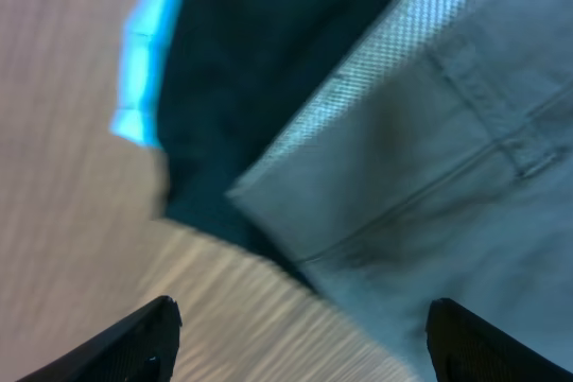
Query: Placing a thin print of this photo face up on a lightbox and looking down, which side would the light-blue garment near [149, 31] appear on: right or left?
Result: left
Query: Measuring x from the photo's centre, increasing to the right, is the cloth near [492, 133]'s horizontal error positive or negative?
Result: positive
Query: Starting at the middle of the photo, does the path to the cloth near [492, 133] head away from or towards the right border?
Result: towards
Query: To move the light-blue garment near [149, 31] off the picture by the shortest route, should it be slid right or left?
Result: left
